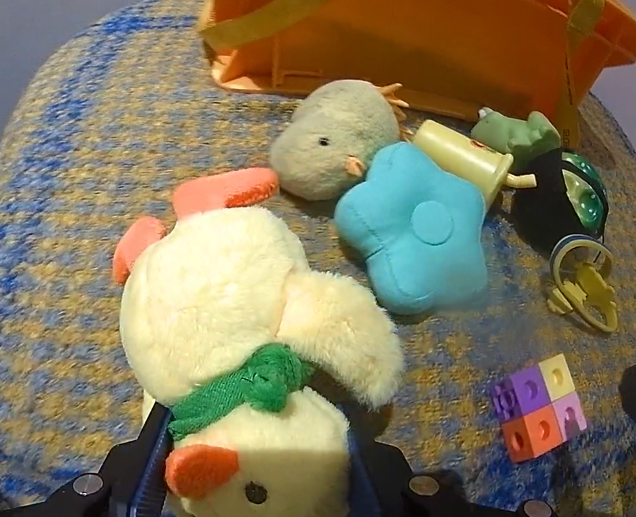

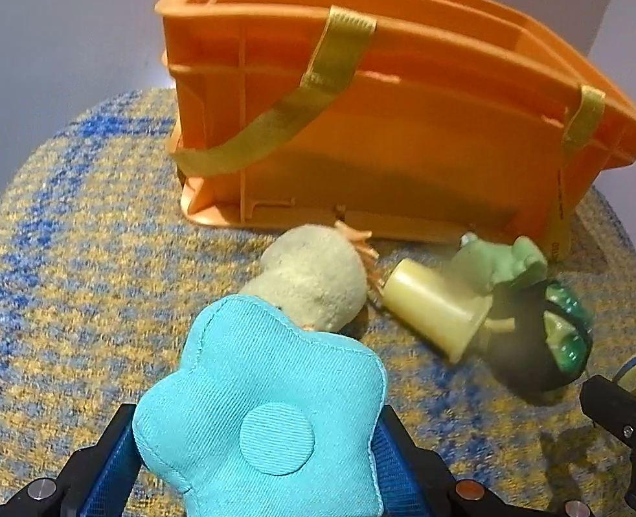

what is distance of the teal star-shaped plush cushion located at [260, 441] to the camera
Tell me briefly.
Close to 93 mm.

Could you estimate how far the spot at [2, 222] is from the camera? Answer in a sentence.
It's roughly 235 mm from the lens.

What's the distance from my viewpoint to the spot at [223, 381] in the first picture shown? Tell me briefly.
Estimated at 92 mm.

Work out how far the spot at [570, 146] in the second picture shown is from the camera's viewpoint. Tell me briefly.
Roughly 204 mm from the viewpoint.

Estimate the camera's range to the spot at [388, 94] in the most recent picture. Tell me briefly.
191 mm, roughly.

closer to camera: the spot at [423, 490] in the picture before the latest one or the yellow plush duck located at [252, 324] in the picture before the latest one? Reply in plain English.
The spot at [423, 490] in the picture before the latest one.

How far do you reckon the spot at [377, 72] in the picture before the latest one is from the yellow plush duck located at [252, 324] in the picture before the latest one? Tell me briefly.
Roughly 201 mm in a straight line.

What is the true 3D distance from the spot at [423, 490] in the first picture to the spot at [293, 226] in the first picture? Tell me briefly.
133 mm or so.

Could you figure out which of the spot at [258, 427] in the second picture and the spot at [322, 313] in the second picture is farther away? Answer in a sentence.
The spot at [322, 313] in the second picture, it's more distant.

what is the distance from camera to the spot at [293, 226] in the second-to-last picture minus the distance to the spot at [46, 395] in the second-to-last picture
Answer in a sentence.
The spot at [293, 226] in the second-to-last picture is farther by 53 mm.

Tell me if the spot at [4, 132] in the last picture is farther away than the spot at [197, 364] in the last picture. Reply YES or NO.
YES.

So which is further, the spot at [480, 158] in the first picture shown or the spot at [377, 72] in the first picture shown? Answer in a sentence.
It would be the spot at [377, 72] in the first picture shown.

